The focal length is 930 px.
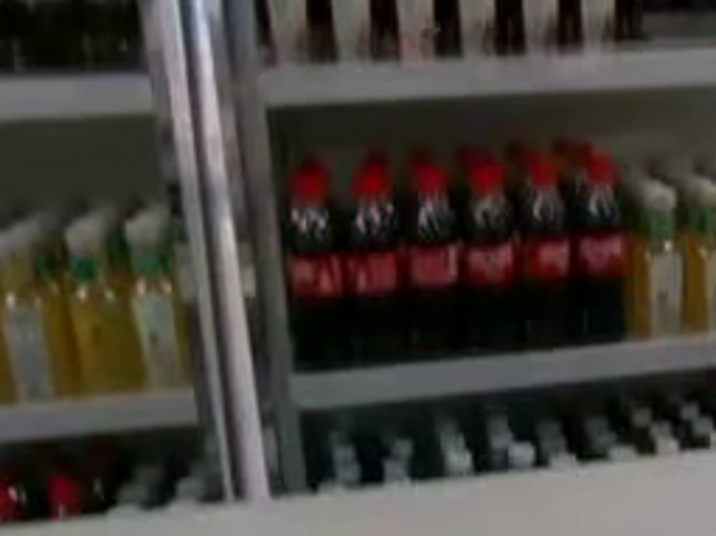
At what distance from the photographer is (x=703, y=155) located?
143.0cm

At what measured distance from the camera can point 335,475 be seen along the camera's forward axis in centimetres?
124.0

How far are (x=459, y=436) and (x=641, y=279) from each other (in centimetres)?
32.4

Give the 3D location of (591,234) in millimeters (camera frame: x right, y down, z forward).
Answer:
(289, -43, 1137)

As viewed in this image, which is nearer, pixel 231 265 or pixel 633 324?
pixel 231 265

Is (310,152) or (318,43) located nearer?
(318,43)

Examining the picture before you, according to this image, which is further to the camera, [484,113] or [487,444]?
[484,113]

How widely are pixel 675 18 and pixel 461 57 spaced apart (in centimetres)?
27.0

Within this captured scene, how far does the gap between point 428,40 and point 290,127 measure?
1.045 feet

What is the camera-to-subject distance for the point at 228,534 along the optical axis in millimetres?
577

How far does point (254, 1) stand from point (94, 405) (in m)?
0.498

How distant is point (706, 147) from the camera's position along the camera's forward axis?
146.4 centimetres

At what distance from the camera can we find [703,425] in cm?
120.8

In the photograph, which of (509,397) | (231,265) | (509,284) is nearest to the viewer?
(231,265)

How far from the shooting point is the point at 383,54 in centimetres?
116.5

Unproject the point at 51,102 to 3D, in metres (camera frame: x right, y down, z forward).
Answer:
(-0.321, -0.174, 1.115)

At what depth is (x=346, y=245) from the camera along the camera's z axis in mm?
1160

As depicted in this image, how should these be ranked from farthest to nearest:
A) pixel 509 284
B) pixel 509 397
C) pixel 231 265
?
pixel 509 397, pixel 509 284, pixel 231 265

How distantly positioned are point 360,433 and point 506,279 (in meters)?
0.355

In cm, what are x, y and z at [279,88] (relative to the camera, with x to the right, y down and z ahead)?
(-8.0, -19.7, 110.1)

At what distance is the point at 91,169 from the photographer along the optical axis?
57.88 inches

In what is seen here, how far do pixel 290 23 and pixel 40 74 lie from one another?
0.282 meters

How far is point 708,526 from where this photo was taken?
1.678 ft
